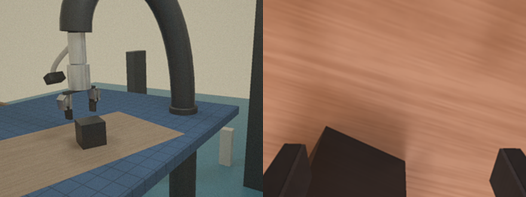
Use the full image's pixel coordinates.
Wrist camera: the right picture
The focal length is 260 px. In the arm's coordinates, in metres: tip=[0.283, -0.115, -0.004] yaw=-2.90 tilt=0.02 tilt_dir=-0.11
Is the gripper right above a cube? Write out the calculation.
Cube: pixel (354, 178)
Where the gripper would land: (400, 98)
Offset right in the picture: about -0.023 m
Offset up in the picture: about -0.032 m
Picture right, in the arm's axes = (cos(yaw), sin(yaw)) = (cos(-2.90), sin(-2.90)) = (-0.971, -0.239)
Picture up, in the arm's axes = (-sin(yaw), cos(yaw)) = (0.239, -0.971)
Move = offset right * picture right + offset up * picture up = -0.023 * (-0.971, -0.239) + (-0.032) * (0.239, -0.971) = (0.015, 0.037) m
Target = tip + move = (0.283, -0.115) + (0.015, 0.037) = (0.298, -0.078) m
Length of the move = sqrt(0.015^2 + 0.037^2) = 0.040 m
Lined up (within 0.02 m)? 0.040 >= 0.02, so no
